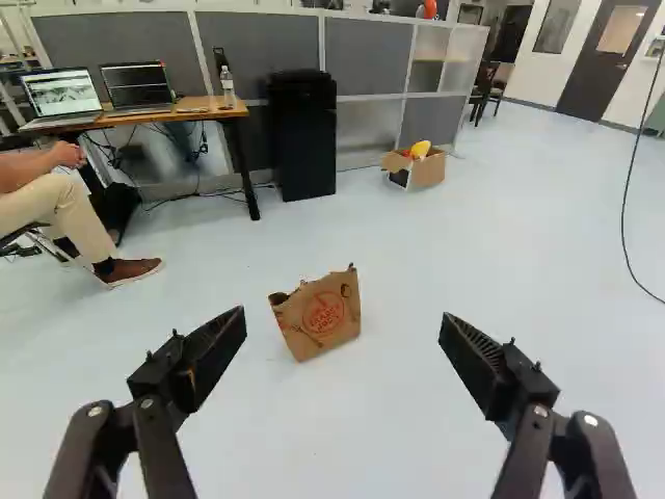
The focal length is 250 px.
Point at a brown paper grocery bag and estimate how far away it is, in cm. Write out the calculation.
Location: (317, 317)
Opposite edges: (281, 330), (358, 298)
Span in the image = sqrt((358 - 281)**2 + (330 - 298)**2) = 83 px
Real span ~ 31.4 cm
Depth = focal length * real span / span in the image = 250 * 31.4 / 83 = 94.6 cm
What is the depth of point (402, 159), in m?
2.000
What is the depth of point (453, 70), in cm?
224.4
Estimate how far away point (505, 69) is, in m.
4.219
